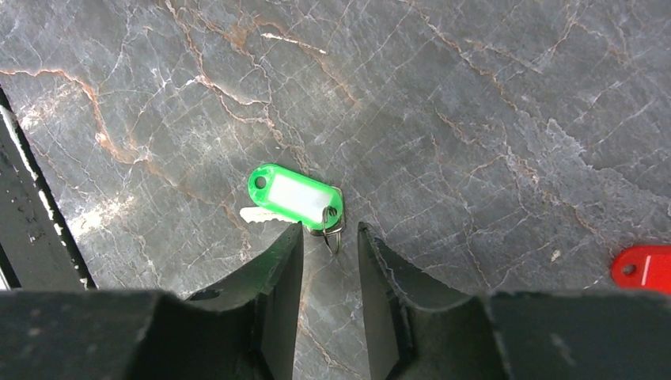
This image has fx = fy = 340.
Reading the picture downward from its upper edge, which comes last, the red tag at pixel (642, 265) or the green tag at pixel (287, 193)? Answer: the red tag
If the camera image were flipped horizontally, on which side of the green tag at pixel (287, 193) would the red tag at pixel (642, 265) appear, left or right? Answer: left
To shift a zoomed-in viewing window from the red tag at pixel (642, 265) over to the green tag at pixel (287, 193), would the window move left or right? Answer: left
